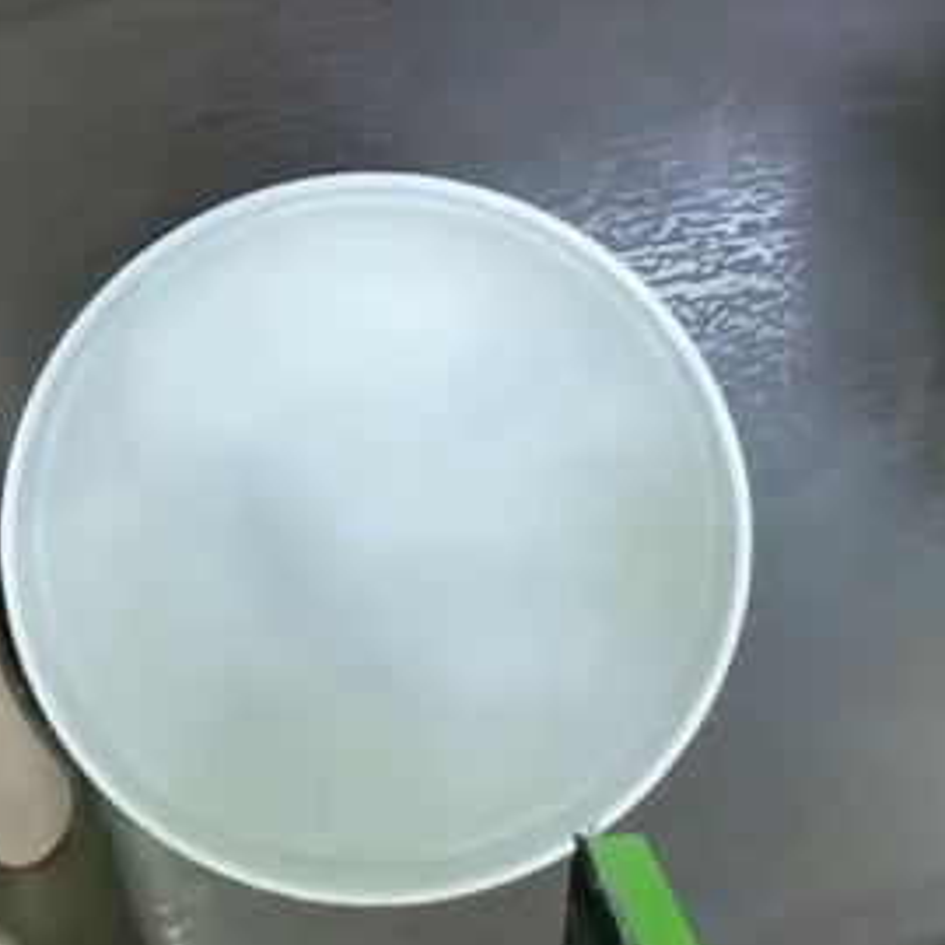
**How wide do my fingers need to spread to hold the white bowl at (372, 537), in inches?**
4.6

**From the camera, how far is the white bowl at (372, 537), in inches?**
8.7

